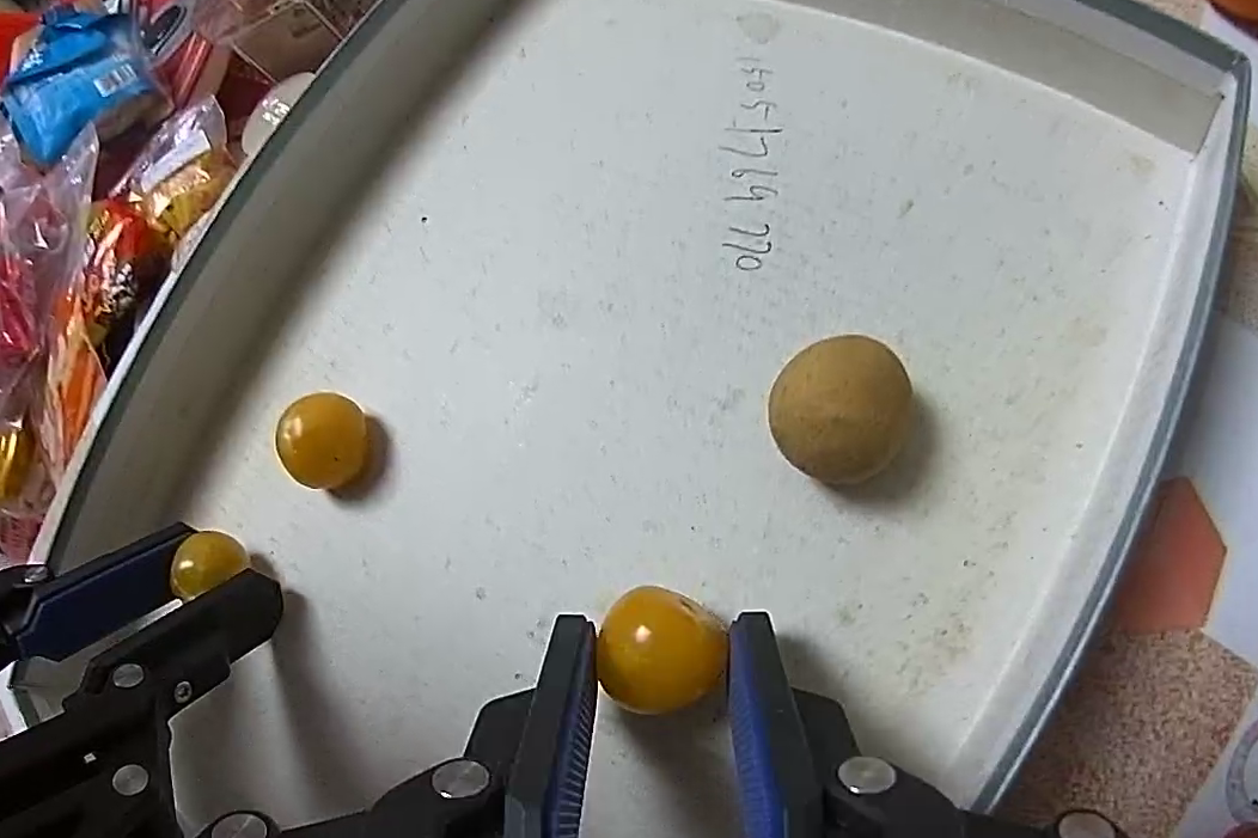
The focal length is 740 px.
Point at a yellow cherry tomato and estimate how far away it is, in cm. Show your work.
Position in the image: (658, 649)
Opposite edges: (601, 625), (715, 682)
Size in pixels = √((715 - 601)² + (682 - 625)²) = 127 px
Physical size ≈ 2.1 cm
Distance = focal length × physical size / size in pixels = 740 × 2.1 / 127 = 12.2 cm
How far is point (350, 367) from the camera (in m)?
0.174
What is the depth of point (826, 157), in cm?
15.3
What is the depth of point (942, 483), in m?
0.130
